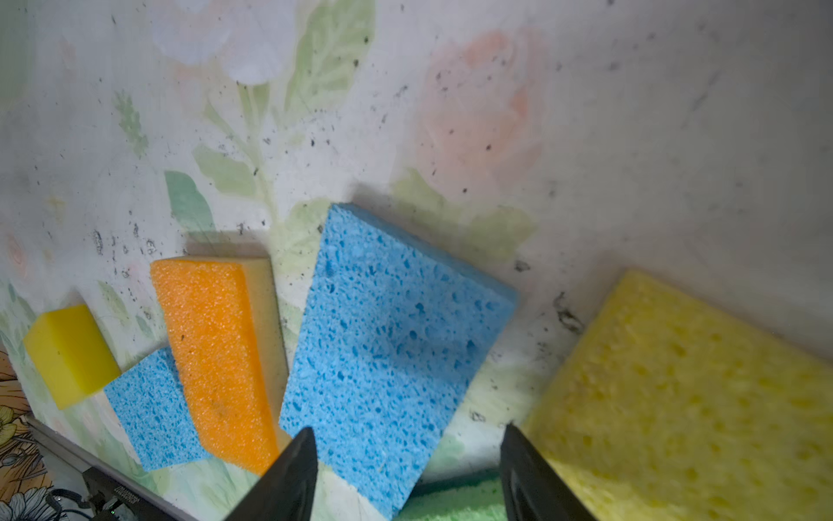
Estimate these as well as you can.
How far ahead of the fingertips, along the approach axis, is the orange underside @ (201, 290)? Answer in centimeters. 6.6cm
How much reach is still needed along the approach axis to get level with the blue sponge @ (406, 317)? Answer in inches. 1.1in
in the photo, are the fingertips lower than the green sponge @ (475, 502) no
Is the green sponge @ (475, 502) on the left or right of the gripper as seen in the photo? right
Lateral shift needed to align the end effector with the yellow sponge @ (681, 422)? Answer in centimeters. 7.4cm to the right
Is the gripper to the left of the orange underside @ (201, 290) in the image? no
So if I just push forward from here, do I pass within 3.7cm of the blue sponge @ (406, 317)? yes
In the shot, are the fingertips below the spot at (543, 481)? no
